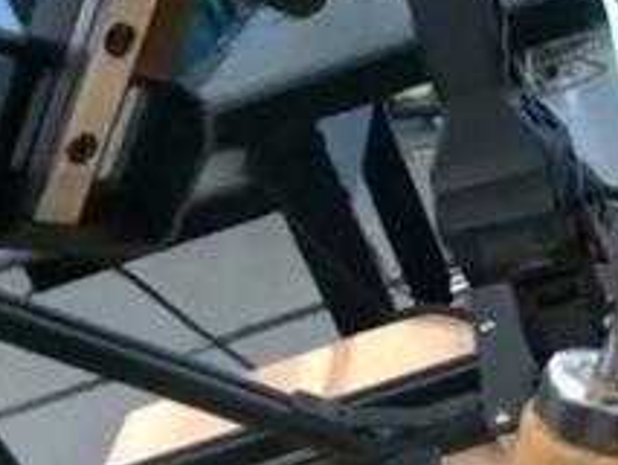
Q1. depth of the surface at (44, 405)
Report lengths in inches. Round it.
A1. 112

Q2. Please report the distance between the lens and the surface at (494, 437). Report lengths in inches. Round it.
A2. 21

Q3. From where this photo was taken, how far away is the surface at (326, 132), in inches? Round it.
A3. 40

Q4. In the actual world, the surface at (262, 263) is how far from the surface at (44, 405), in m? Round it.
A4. 0.74

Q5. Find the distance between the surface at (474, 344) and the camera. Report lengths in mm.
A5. 629

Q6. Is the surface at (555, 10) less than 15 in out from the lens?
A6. No.

